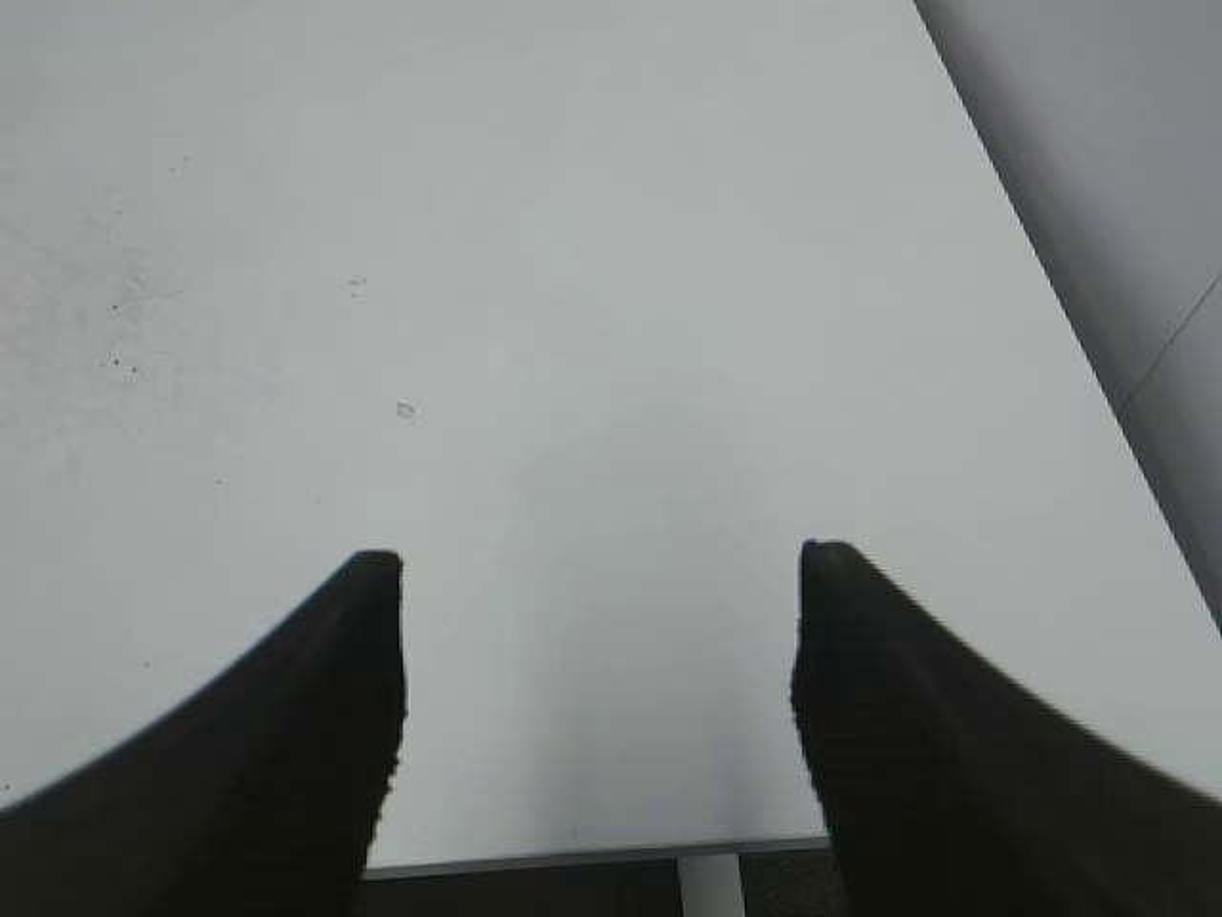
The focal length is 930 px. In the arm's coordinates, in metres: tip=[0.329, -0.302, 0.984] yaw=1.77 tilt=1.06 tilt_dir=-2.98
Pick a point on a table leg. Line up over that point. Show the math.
Table leg: pixel (711, 887)
Where the gripper would land: (559, 913)
Offset right in the picture ~ 0.055 m
Offset up in the picture ~ 0.012 m
Picture right, in the arm's axes = (cos(yaw), sin(yaw)) = (cos(1.77), sin(1.77)) = (-0.198, 0.980)
Picture up, in the arm's axes = (-sin(yaw), cos(yaw)) = (-0.980, -0.198)
Move = offset right * picture right + offset up * picture up = 0.055 * (-0.198, 0.980) + 0.012 * (-0.980, -0.198) = (-0.023, 0.052) m
New position = tip + move = (0.329, -0.302) + (-0.023, 0.052) = (0.306, -0.250) m
Distance to move = sqrt((-0.023)**2 + 0.052**2) = 0.057 m
Lined up before the move (within 0.02 m)? 0.057 >= 0.02, so no
